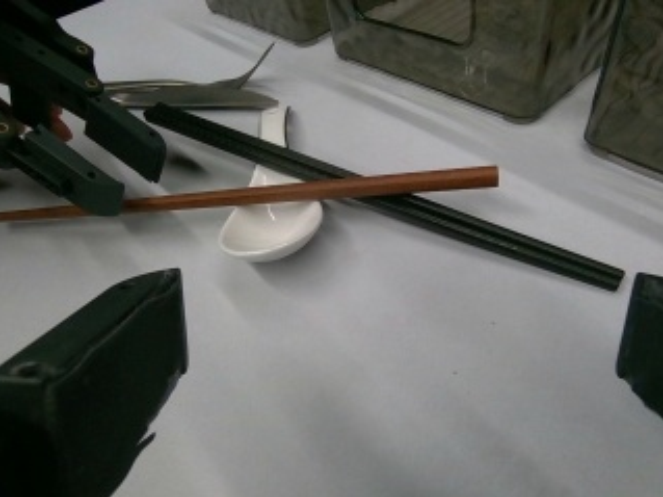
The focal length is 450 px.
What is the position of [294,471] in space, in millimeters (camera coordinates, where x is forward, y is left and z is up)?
(133, 11, -66)

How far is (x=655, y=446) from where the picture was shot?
11.5cm

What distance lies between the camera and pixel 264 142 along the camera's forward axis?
21.6 cm

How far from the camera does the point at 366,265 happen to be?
0.18m

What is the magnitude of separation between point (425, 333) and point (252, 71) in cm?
22.9

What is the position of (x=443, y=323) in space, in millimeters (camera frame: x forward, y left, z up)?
(154, -39, -26)

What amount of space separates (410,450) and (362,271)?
7.0cm

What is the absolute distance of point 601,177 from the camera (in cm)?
18.2

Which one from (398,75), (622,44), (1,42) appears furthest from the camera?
(398,75)

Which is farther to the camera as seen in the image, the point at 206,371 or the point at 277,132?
the point at 277,132

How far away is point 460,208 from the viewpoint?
0.616 feet

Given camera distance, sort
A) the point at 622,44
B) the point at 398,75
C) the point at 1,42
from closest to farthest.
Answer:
the point at 622,44
the point at 1,42
the point at 398,75

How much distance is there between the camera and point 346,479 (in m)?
0.13

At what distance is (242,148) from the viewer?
21.8 centimetres

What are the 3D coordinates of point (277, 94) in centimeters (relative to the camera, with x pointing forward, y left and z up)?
(28.5, 3.3, 9.6)

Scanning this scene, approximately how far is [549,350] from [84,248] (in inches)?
8.25

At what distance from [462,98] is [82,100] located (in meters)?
0.19

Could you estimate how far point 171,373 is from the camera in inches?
3.11

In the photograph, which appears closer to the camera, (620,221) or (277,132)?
(620,221)

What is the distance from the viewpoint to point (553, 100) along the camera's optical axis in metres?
0.22

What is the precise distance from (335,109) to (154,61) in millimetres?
186

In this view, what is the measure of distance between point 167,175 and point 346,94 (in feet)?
0.37
